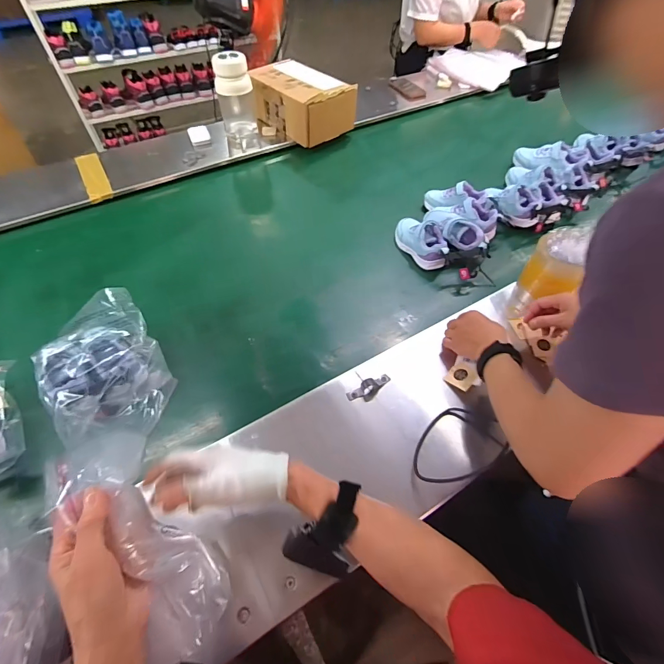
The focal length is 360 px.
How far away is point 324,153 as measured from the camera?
1.096m

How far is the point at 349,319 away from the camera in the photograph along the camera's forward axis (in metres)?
0.754

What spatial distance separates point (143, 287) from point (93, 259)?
14.8 cm

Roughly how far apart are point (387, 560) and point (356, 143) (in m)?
1.131

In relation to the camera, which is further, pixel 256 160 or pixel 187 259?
pixel 256 160

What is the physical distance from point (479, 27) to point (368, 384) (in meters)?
1.681

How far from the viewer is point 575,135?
1.074 meters

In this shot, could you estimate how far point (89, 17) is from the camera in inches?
62.48

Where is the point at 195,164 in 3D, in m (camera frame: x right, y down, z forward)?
(-0.392, -0.479, 1.030)

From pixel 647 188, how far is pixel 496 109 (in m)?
1.356

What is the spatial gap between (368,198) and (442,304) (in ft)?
1.322

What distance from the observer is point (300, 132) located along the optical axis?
1.046 m

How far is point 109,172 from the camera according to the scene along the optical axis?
0.960m

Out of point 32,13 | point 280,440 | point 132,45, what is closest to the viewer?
point 280,440

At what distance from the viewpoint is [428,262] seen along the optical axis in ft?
2.536

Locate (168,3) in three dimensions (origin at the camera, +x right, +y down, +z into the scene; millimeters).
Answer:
(-765, -1537, 1682)

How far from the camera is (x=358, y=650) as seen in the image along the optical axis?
501mm

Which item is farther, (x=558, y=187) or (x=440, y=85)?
(x=440, y=85)

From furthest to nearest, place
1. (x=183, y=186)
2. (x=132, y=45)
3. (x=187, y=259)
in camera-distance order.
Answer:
1. (x=132, y=45)
2. (x=183, y=186)
3. (x=187, y=259)

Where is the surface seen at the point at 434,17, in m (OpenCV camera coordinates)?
(0.403, -1.233, 1.410)

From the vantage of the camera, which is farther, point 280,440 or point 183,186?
point 183,186

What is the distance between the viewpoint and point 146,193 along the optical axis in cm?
97.3

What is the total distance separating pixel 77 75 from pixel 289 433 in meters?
2.126
